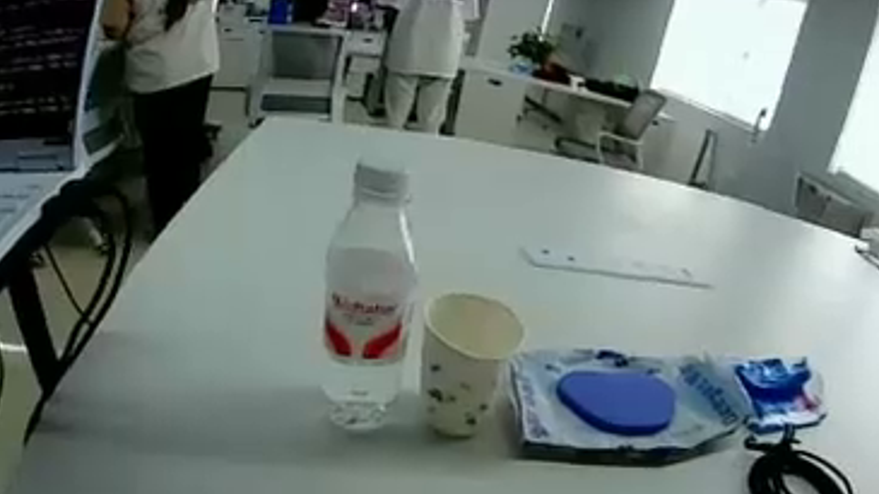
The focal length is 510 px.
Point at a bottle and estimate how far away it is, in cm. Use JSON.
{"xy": [374, 278], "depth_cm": 26.7}
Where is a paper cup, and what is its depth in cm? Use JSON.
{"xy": [475, 333], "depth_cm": 35.0}
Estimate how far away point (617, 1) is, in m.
4.840
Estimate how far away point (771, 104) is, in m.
3.108
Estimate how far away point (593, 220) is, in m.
0.820
